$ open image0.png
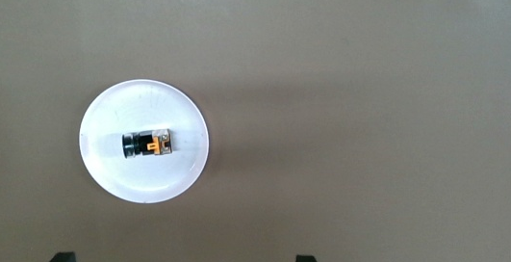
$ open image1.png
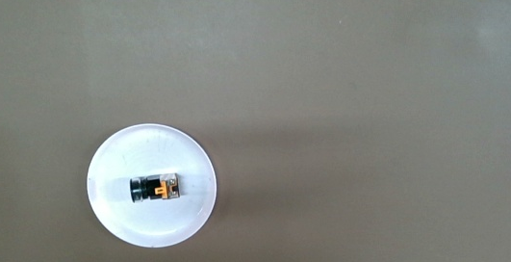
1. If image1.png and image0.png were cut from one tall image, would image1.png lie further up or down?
up
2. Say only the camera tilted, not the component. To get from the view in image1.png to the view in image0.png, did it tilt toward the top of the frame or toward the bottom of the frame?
toward the bottom of the frame
